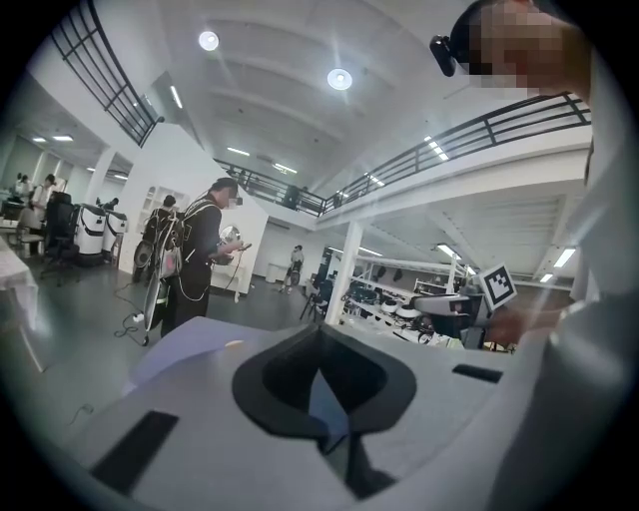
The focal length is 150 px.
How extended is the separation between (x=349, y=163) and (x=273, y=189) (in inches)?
127.24

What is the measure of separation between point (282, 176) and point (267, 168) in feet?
2.864

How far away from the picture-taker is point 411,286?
21.275 ft

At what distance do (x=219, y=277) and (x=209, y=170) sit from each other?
2410mm

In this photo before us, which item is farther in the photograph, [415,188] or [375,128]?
[375,128]

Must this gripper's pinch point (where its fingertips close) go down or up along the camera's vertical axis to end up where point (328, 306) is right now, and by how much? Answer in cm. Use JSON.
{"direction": "down", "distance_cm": 117.5}

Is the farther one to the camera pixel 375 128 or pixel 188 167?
pixel 375 128

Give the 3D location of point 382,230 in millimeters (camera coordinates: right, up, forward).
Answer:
(1861, 636, 4098)

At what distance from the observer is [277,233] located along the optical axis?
5.437 metres

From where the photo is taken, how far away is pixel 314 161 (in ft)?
20.348

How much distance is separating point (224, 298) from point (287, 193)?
4029mm

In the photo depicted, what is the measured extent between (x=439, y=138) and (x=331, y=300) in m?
3.854

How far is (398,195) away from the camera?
2232 millimetres

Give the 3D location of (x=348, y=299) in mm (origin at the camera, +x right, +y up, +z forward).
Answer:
(603, -936, 2829)

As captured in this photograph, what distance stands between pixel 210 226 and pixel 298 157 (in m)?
6.697

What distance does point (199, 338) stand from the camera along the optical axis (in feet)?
1.808

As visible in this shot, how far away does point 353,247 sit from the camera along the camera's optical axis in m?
3.142

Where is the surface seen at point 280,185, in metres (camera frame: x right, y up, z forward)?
(-1.383, 2.446, 5.126)

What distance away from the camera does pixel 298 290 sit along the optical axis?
529.5cm

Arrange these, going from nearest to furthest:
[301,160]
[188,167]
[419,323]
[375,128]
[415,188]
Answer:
[419,323] → [415,188] → [188,167] → [375,128] → [301,160]

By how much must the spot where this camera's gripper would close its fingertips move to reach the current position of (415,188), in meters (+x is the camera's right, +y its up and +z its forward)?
(1.463, 1.020, 1.823)

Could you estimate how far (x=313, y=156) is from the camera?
5928 millimetres

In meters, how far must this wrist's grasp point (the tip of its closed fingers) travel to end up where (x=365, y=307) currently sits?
2.510

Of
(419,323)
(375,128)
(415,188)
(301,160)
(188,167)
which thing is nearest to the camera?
(419,323)

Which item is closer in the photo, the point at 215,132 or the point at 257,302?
the point at 257,302

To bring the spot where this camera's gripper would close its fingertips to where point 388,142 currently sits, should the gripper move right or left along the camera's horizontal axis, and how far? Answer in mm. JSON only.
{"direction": "right", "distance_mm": 2450}

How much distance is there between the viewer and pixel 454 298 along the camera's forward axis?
203 mm
